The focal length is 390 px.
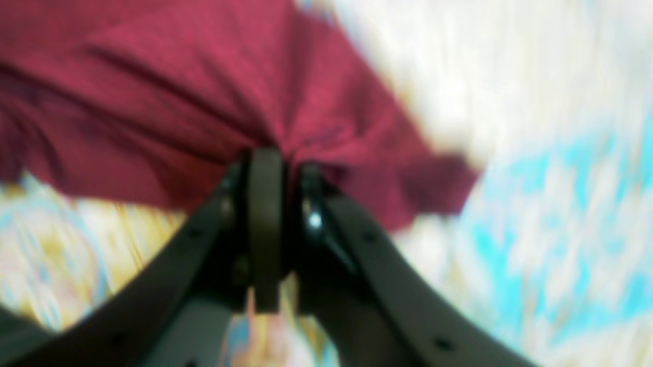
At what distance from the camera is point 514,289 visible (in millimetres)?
182

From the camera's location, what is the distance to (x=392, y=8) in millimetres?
198

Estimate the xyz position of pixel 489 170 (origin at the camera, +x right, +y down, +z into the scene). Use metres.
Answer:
(0.073, -0.006, 0.187)

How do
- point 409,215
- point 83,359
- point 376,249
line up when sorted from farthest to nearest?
1. point 409,215
2. point 376,249
3. point 83,359

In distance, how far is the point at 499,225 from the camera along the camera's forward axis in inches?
7.26

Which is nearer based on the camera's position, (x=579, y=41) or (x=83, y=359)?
(x=83, y=359)

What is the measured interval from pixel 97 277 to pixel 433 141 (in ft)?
0.624

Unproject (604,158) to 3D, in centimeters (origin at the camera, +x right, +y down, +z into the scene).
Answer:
(11.9, -1.1, 18.2)

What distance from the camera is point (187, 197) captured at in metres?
0.179

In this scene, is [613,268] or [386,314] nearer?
[386,314]

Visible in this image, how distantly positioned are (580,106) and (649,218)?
5.5 cm

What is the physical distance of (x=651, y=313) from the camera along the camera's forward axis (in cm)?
17.6

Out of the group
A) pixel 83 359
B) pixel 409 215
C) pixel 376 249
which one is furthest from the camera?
pixel 409 215

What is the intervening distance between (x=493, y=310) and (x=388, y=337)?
14.0 cm

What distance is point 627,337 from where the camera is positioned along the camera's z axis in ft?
0.578

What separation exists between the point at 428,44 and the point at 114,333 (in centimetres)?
18.5

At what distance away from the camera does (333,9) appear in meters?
0.200

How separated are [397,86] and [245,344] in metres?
0.148

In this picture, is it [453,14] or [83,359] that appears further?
[453,14]

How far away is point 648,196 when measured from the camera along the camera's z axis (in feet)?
0.590

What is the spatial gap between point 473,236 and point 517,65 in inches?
3.17

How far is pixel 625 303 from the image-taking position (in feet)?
0.582

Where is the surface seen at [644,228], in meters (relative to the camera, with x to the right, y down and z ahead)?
(0.133, 0.019, 0.179)
